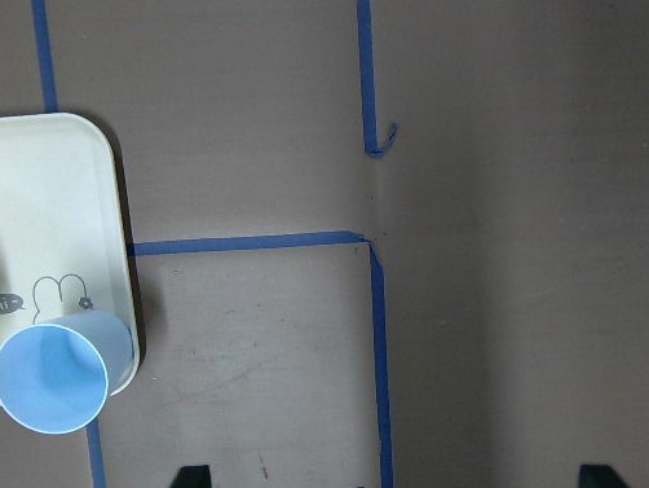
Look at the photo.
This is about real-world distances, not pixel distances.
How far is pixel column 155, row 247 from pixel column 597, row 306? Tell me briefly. 35.7 cm or so.
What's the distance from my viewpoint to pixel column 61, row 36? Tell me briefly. Roughly 45.9 cm.
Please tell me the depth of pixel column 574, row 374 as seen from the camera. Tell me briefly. 48.3 cm, roughly.
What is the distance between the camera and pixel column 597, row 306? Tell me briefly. The camera is 47.5 cm from pixel column 597, row 306.
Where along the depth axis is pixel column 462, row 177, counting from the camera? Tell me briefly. Estimated at 46.4 cm.
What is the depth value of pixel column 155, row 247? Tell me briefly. Looks like 47.9 cm.
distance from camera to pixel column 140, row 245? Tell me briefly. Maybe 47.9 cm.
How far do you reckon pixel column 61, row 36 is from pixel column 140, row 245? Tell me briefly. Straight line: 16.4 cm.
